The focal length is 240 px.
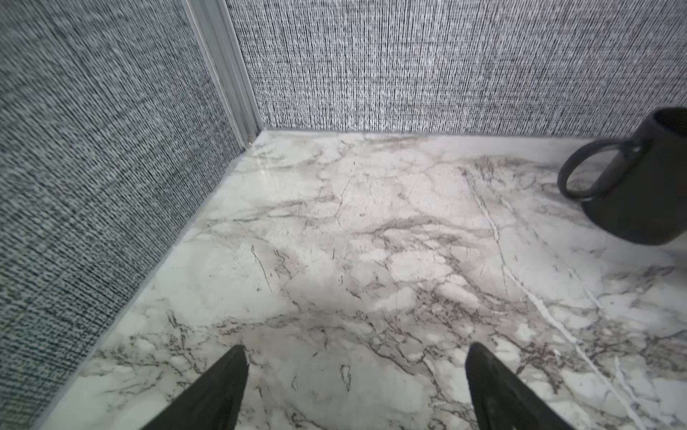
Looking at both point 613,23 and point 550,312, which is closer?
point 550,312

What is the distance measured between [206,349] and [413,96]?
16.83 inches

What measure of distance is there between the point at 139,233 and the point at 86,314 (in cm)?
8.9

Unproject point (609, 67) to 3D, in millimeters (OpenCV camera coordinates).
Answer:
(373, -206, 346)

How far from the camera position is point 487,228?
261 mm

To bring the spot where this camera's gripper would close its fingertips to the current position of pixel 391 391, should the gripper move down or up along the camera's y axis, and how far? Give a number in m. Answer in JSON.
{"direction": "down", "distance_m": 0.063}

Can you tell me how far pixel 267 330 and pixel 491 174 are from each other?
0.318 metres

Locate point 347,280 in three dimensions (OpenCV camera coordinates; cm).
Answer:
(-0.3, 5.4, 22.5)

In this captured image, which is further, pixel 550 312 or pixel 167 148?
pixel 167 148

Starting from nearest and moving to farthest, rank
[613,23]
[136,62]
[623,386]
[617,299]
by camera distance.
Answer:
1. [623,386]
2. [617,299]
3. [136,62]
4. [613,23]

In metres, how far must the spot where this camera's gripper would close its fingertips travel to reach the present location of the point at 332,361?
0.101

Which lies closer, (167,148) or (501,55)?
(167,148)

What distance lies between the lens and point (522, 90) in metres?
0.381

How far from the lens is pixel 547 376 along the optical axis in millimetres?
172

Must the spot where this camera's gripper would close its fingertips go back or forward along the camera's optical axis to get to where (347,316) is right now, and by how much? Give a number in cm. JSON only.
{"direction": "forward", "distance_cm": 10.8}

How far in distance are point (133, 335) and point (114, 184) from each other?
6.53 inches

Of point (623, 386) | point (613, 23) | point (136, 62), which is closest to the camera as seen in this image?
point (623, 386)

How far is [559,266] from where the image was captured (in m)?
0.227

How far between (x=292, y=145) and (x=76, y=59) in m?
0.233

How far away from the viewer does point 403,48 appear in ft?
1.215

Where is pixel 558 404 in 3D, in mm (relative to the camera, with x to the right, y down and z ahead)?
(139, 116, 161)

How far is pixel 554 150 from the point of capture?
349mm

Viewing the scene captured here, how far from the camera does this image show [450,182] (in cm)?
31.3

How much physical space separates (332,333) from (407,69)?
0.382m

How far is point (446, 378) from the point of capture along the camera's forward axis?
0.172m

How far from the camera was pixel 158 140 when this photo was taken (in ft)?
1.020

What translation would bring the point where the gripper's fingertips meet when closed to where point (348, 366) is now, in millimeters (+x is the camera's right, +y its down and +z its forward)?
(-2, 52, 84)
